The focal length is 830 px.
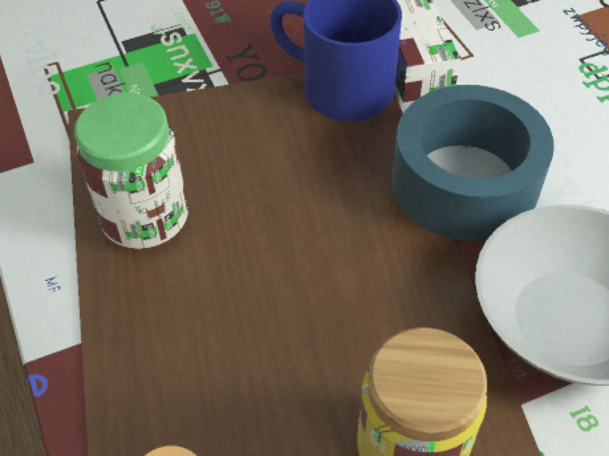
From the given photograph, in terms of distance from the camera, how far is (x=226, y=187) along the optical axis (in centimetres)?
62.3

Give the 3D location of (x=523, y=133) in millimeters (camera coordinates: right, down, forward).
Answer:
(155, -67, 597)

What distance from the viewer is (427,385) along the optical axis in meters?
0.415

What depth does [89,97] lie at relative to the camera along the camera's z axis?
27.12 inches

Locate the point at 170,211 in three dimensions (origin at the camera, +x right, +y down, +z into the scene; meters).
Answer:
(-0.092, -0.011, 0.568)

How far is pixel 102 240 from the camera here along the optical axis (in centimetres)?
59.4

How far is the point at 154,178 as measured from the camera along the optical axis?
1.752 ft

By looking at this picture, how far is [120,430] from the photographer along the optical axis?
504mm

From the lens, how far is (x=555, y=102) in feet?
2.220

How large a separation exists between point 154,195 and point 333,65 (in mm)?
174

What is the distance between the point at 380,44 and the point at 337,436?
0.284m

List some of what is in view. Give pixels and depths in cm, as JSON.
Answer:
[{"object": "mug", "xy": [345, 68], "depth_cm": 62.1}, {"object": "bowl", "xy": [587, 294], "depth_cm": 55.9}]

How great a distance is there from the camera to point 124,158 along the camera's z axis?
51.3 cm
